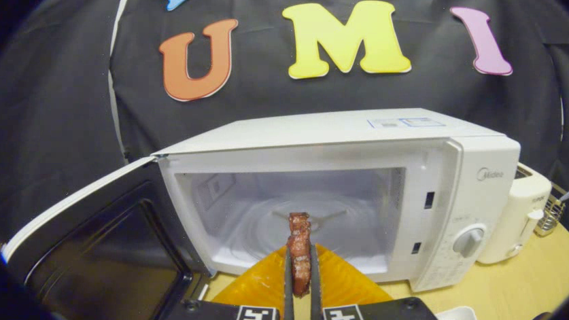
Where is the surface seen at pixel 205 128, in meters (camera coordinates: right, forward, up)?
(-0.243, 0.635, 0.109)

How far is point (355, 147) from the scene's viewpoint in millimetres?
190

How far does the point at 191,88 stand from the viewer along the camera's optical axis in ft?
1.927

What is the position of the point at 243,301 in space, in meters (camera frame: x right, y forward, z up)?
(-0.019, 0.076, -0.071)

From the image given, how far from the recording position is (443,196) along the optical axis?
0.173 metres

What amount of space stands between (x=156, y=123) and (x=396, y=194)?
73.0 cm

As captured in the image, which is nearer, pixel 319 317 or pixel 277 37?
pixel 319 317

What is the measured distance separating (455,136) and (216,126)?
603mm

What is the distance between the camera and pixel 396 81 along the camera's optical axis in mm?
511

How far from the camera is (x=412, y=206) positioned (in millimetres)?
200

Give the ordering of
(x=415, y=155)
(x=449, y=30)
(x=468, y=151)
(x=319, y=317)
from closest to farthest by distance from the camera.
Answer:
(x=319, y=317) < (x=468, y=151) < (x=415, y=155) < (x=449, y=30)

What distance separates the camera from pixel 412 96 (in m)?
0.512

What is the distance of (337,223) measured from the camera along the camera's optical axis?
38.7 cm

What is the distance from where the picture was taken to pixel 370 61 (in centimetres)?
51.1

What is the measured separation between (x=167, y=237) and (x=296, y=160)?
212 millimetres

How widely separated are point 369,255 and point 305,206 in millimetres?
200

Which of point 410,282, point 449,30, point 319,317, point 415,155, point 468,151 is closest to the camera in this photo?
point 319,317

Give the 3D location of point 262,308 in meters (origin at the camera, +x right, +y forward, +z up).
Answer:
(-0.009, 0.065, -0.064)

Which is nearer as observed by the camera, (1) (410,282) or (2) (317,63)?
(1) (410,282)

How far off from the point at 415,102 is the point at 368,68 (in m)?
0.174

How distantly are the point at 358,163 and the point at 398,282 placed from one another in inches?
9.65

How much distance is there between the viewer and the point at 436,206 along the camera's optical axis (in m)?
0.187

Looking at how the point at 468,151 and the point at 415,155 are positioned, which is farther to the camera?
the point at 415,155
